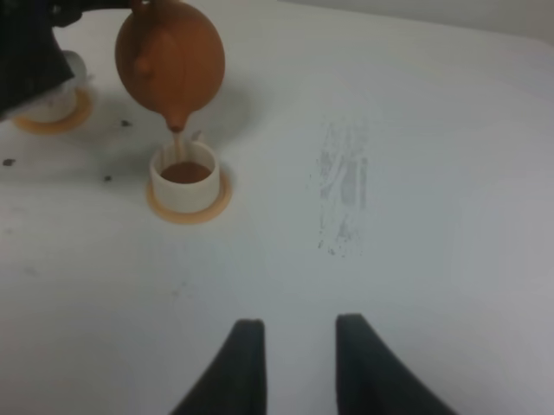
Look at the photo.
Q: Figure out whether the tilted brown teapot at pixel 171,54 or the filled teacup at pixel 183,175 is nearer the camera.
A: The tilted brown teapot
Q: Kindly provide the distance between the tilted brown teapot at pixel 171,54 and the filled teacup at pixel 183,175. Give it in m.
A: 0.125 m
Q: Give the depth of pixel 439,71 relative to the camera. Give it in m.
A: 0.627 m
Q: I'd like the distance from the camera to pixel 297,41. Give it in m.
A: 0.643 m
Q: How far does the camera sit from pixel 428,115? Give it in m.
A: 0.572 m
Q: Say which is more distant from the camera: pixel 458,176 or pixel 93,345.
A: Pixel 458,176
